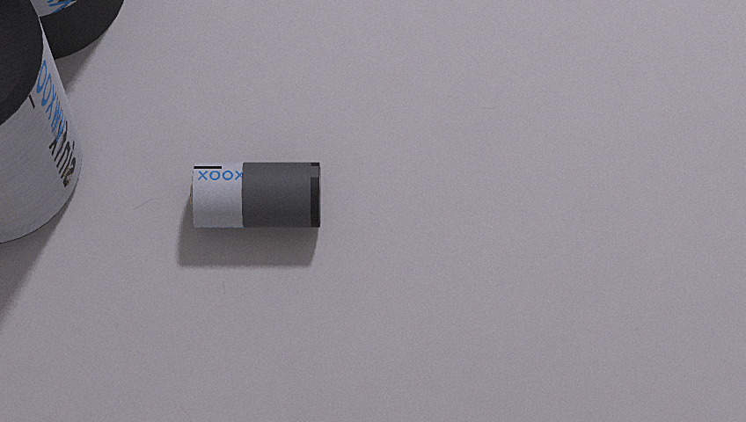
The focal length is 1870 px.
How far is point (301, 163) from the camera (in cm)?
74.0
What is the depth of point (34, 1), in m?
0.727
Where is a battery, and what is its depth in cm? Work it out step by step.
Position in the image: (256, 195)
Edge pixels: (190, 195), (320, 195)
Span in the image = 320 − 190 = 130 px
Physical span ≈ 5.1 cm
Depth = focal length × physical span / span in the image = 1870 × 5.1 / 130 = 73.4 cm
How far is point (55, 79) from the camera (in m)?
0.691
